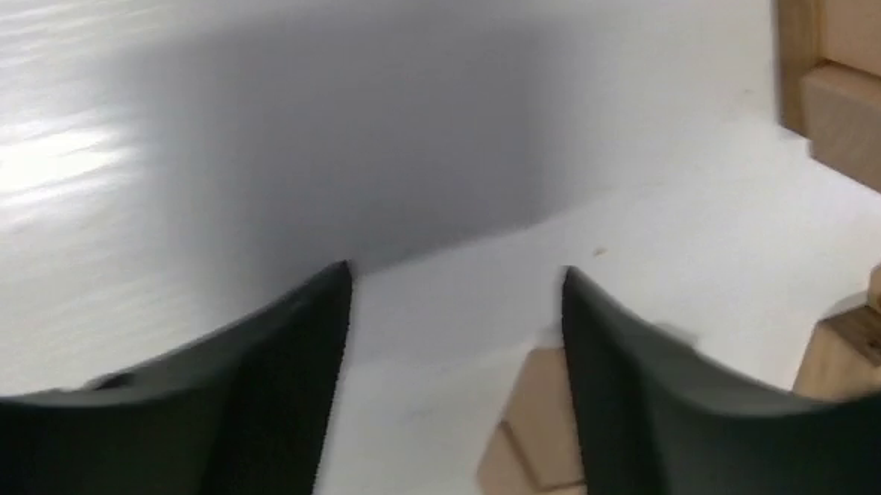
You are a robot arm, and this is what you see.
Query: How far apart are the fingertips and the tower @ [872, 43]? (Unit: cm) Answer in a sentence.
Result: That's about 11.4 cm.
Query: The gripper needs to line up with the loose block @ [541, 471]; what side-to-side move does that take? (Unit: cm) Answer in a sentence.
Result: It's 2.8 cm to the right.
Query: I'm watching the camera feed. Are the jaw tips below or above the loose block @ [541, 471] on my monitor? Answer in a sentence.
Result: The jaw tips appear above the loose block @ [541, 471] in the photo.
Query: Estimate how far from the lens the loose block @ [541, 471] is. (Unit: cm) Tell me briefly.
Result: Somewhere near 18.5 cm.
